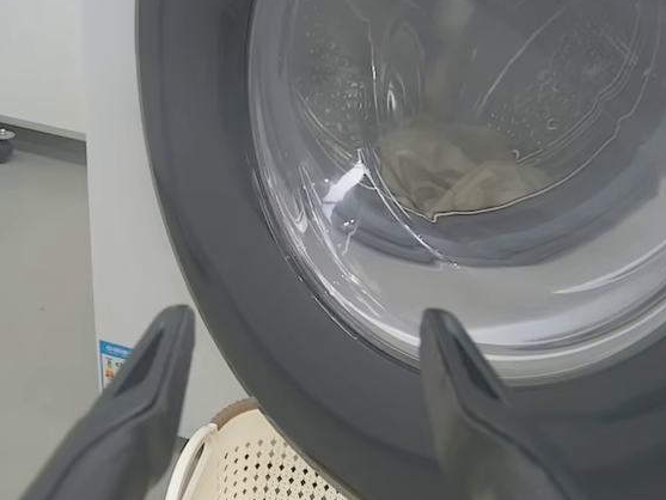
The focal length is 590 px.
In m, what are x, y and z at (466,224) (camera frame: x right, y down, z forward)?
(0.114, -0.021, 0.505)

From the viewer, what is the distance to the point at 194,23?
15.41 inches

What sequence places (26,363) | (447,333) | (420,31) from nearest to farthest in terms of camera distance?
(447,333), (420,31), (26,363)

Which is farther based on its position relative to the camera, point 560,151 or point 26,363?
point 26,363

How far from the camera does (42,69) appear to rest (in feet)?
3.80

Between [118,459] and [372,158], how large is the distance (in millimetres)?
436

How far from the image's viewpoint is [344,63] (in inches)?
17.88

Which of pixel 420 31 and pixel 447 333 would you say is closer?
pixel 447 333

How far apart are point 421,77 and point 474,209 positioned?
4.75 inches

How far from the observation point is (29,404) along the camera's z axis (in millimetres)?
696

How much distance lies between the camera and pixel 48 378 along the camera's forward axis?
0.74 meters

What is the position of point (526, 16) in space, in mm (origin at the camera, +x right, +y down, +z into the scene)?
(140, -169, 422)

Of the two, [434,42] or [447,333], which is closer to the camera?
[447,333]

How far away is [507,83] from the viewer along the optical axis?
0.45m

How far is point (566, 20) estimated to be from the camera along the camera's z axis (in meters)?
0.42

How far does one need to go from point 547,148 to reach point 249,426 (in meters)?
0.37

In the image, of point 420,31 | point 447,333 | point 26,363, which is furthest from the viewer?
point 26,363

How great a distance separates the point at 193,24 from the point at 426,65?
0.18 metres

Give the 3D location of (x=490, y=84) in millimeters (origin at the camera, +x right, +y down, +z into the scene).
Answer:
(122, -128, 454)

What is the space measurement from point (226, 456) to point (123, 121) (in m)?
0.33

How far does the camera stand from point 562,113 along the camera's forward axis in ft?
1.48

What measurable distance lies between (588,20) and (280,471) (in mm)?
493

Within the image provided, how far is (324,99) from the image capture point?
0.47 metres
